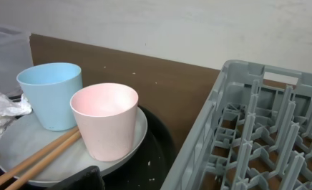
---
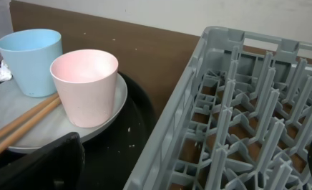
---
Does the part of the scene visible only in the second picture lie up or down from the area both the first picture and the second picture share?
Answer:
down
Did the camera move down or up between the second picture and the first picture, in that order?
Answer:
up
